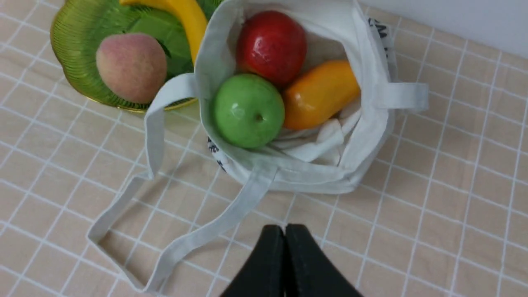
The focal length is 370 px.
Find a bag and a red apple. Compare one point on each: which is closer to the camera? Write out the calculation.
Bag: pixel (316, 160), depth ≈ 43.9 cm
Red apple: pixel (272, 46), depth ≈ 39.1 cm
Comparison: 39.1 < 43.9
Closer to the camera: red apple
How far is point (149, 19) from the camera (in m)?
0.528
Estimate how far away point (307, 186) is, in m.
0.415
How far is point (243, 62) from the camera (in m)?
0.409
